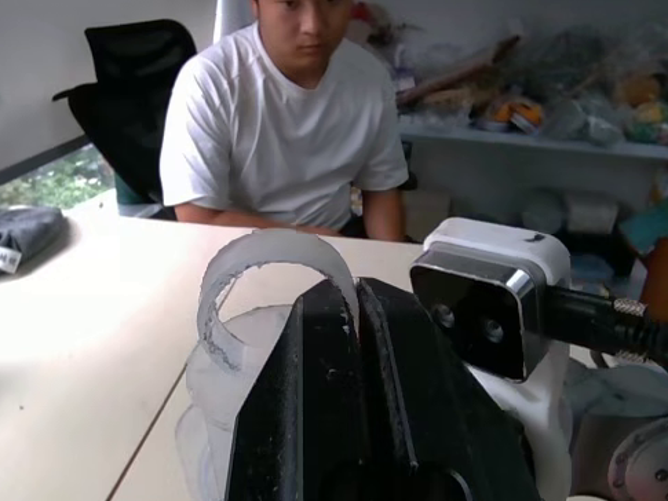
**Locate a person and estimate the distance from the camera (meters).**
x=276, y=119, 0.97 metres

**Tell me the distance between the point at x=482, y=99 and the point at x=430, y=109.**
about 0.14 metres

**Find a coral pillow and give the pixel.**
no coral pillow visible

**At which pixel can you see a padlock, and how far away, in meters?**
not visible

